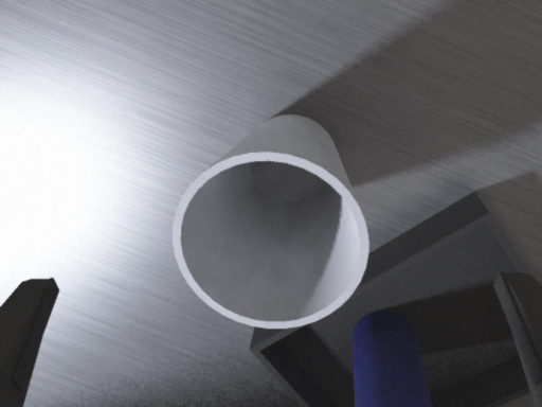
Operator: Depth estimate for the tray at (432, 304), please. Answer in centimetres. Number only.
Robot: 28.9
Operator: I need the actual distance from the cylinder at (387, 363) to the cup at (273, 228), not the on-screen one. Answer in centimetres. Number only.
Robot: 8.7
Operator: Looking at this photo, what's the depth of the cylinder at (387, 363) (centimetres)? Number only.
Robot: 25.3
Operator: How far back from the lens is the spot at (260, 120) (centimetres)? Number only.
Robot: 26.2
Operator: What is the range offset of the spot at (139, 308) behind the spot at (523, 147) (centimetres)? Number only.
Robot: 6.5
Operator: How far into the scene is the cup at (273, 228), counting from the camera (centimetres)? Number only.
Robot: 24.9
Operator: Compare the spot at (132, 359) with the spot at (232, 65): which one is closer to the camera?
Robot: spot at (232, 65)
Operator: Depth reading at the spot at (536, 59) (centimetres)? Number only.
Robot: 23.7
